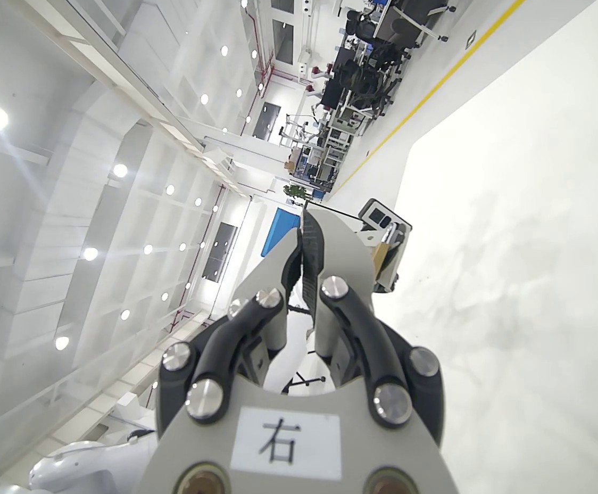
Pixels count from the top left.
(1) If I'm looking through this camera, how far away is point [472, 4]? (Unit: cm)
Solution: ~198.4 centimetres.
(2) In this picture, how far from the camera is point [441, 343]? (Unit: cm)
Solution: ~37.3 centimetres.
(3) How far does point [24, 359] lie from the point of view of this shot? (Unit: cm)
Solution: ~282.2 centimetres.
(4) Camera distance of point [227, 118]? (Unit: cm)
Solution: ~557.7 centimetres.
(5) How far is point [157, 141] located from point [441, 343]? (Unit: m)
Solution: ~4.751 metres.
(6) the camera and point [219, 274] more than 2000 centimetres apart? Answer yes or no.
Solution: No.
